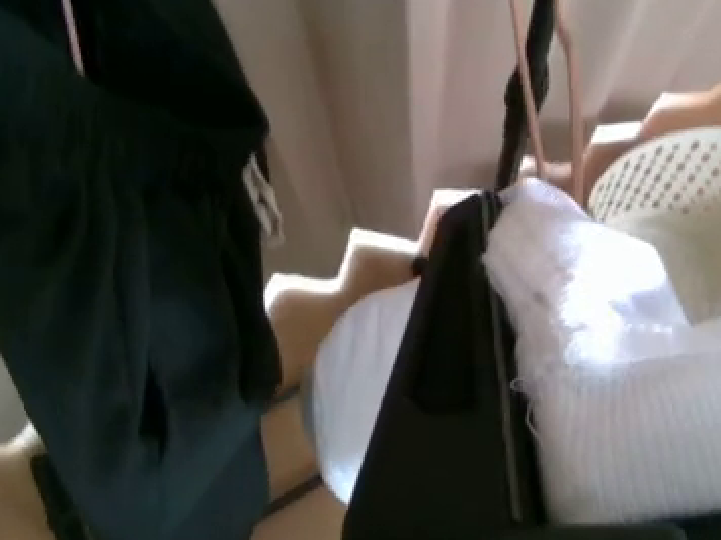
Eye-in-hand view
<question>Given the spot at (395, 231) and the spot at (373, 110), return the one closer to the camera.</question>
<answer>spot at (373, 110)</answer>
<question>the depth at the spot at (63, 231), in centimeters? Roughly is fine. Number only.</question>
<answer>29</answer>
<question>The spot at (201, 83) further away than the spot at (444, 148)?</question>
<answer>No.</answer>
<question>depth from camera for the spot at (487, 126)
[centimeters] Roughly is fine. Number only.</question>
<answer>114</answer>
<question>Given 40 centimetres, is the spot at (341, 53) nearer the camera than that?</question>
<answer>No.</answer>
